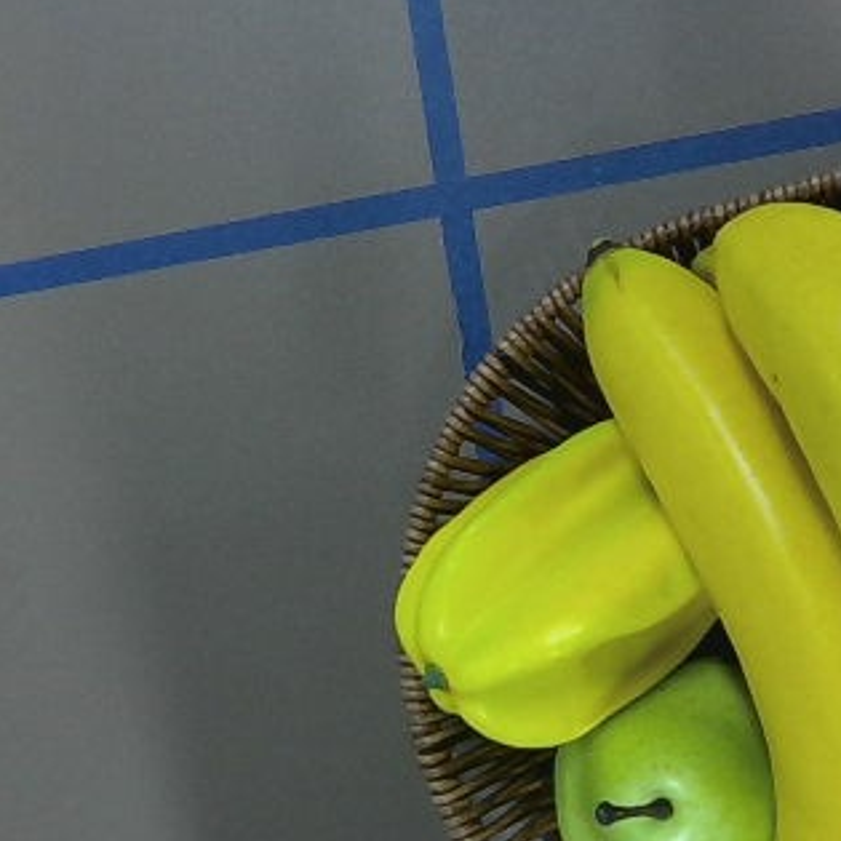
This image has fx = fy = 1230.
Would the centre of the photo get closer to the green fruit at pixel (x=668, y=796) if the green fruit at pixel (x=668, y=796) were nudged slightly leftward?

yes

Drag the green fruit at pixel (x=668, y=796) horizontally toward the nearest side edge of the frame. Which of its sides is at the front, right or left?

right

